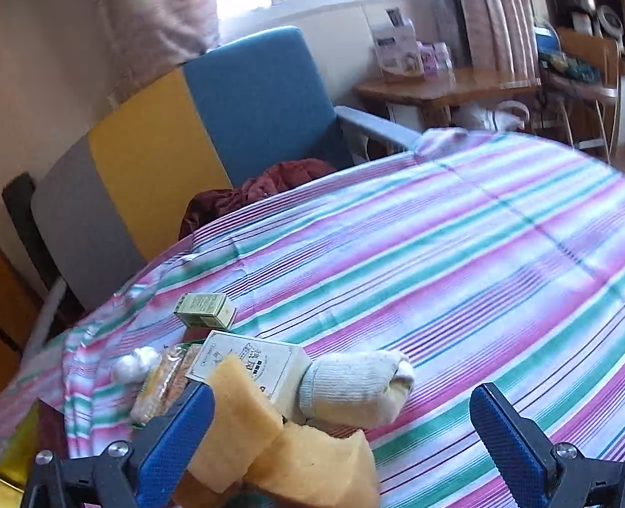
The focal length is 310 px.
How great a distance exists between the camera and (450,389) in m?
0.20

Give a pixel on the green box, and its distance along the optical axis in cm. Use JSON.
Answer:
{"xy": [204, 309], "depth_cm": 31.8}

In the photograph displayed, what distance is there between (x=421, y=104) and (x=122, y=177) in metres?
0.91

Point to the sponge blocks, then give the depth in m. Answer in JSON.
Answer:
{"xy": [319, 474], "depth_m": 0.140}

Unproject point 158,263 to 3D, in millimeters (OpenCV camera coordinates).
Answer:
(-276, 10, 500)

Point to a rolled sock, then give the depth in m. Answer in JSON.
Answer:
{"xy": [364, 384], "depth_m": 0.183}

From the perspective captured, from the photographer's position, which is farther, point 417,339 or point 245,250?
point 245,250

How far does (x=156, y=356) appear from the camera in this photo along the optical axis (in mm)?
303

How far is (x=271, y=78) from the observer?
0.81m

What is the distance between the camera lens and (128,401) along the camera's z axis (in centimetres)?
28.8

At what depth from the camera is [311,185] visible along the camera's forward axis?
1.625 feet

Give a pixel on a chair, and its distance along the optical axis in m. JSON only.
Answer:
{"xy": [154, 160], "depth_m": 0.825}

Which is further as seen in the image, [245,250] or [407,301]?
[245,250]

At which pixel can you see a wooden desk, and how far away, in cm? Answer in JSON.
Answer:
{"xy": [443, 85], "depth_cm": 80.3}

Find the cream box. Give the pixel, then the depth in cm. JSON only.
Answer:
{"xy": [254, 364], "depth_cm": 21.7}

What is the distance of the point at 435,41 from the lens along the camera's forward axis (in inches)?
42.53

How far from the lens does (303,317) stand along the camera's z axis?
0.30m

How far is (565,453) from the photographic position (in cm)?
4.7

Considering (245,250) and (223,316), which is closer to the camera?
(223,316)

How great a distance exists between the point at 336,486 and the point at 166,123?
3.174ft

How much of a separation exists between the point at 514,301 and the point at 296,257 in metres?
0.25

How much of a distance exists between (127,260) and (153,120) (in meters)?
0.46

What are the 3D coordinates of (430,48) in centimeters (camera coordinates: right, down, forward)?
(44.2, -85.7, 97.3)
